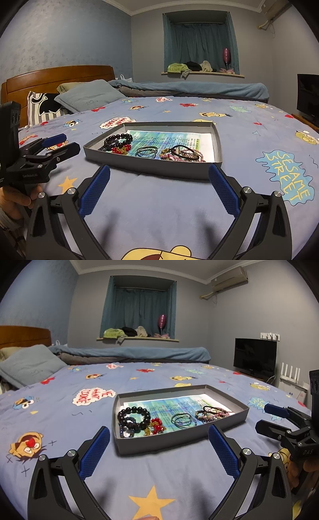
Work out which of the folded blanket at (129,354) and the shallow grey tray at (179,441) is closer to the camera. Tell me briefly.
The shallow grey tray sits closer.

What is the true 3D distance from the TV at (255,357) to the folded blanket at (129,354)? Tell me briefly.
Close to 1.52 metres.

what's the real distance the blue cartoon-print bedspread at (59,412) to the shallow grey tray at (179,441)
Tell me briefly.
Around 0.31 metres, point to point.

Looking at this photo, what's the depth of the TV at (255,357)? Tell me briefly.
Depth: 1.17 metres.

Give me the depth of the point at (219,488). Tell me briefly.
The depth is 0.11 metres.

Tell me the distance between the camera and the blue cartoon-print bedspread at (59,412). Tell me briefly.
Approximately 0.25 metres.

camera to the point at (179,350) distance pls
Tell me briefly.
It's about 1.26 metres away.

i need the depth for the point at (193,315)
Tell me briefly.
Approximately 2.21 metres.

